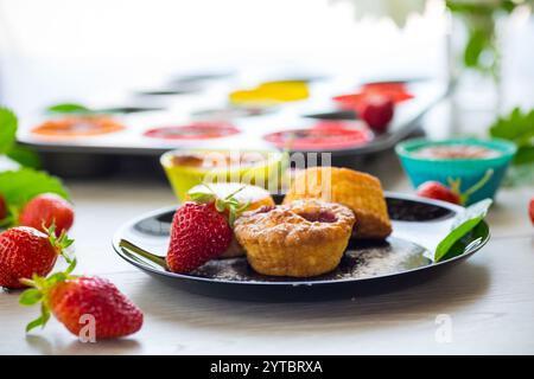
> how long is the yellow silicone cup at column 224, row 173 actually, not in the image
Roughly is fine. Answer in a sentence.
It comes to about 0.07m.
> Which of the red strawberry at column 83, row 304 and the yellow silicone cup at column 224, row 173 is the camera farther from? Answer in a sentence.
That's the yellow silicone cup.
> Figure out whether the teal bowl at column 457, row 165 or the golden muffin at column 296, row 237 is nearer the camera. Answer in a sentence.
The golden muffin is closest.
> how far between the yellow silicone cup at column 224, row 173 and the teal bowl at column 457, row 165
Roughly is fine. Tell me briefly.
Looks like 0.15m.
